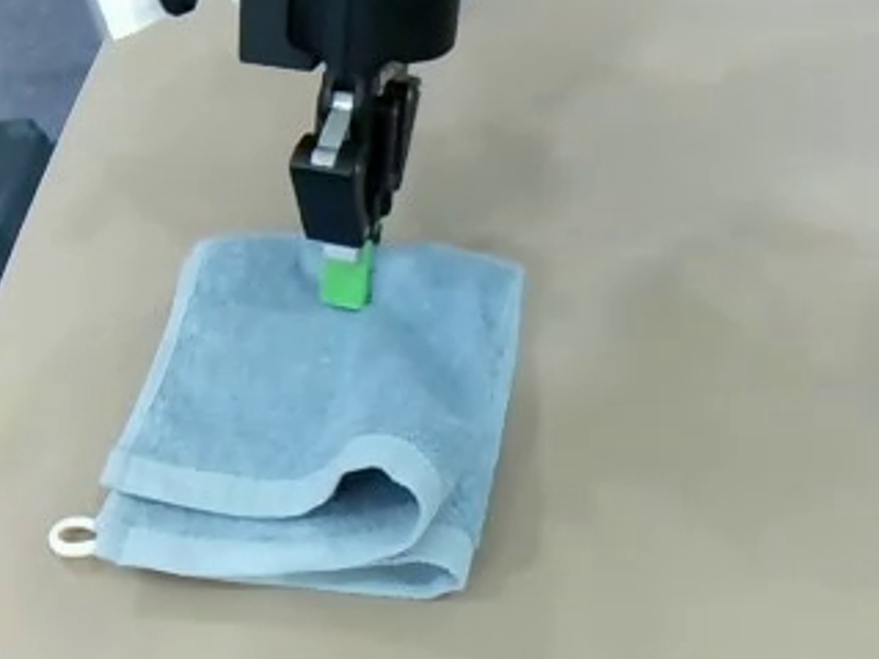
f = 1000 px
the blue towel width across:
16.9 centimeters.
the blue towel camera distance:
45.3 centimeters.
